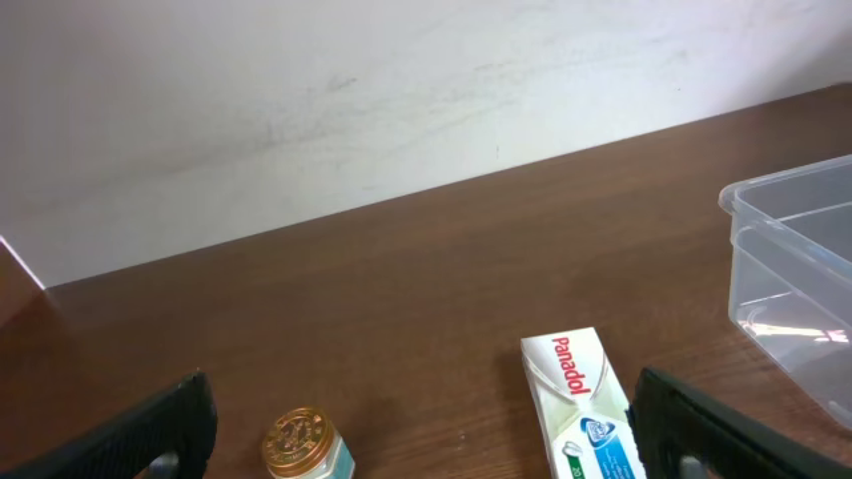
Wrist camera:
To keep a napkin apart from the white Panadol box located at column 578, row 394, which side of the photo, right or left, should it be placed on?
left
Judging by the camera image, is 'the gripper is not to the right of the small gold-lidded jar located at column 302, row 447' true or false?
false
